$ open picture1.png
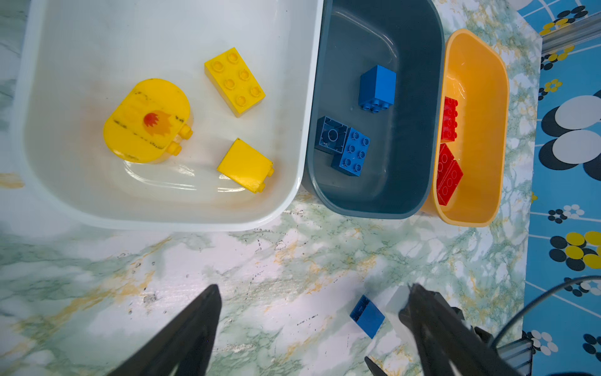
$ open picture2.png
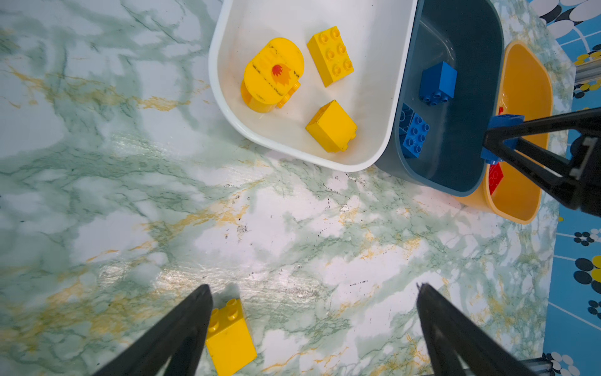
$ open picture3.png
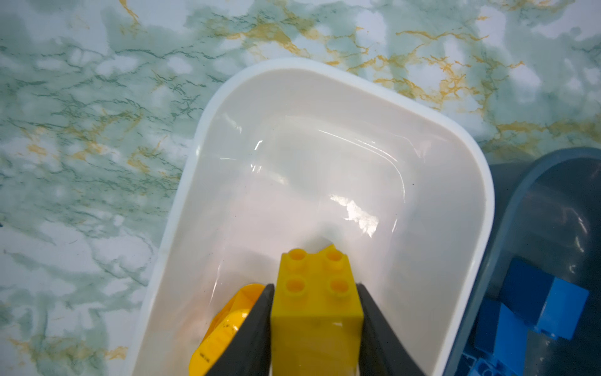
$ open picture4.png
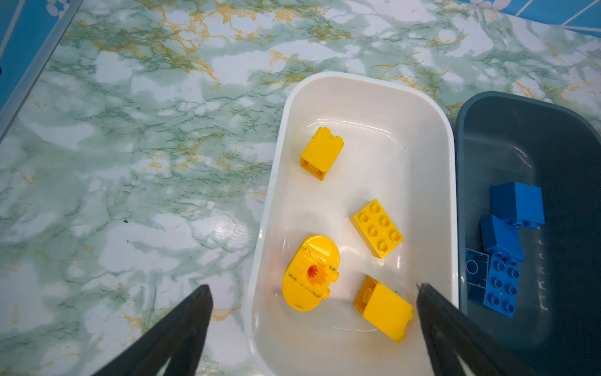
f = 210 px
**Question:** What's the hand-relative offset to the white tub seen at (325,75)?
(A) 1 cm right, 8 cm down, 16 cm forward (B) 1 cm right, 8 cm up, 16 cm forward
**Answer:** (B) 1 cm right, 8 cm up, 16 cm forward

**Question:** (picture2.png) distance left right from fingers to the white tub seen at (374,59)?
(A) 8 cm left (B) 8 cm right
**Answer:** (B) 8 cm right

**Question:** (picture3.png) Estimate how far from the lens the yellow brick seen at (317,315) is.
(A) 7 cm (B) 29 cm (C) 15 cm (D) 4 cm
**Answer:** (A) 7 cm

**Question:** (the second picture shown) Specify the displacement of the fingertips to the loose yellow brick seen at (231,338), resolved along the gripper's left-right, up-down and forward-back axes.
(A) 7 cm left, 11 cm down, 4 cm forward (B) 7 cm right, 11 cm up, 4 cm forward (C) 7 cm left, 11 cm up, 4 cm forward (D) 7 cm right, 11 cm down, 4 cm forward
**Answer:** (A) 7 cm left, 11 cm down, 4 cm forward

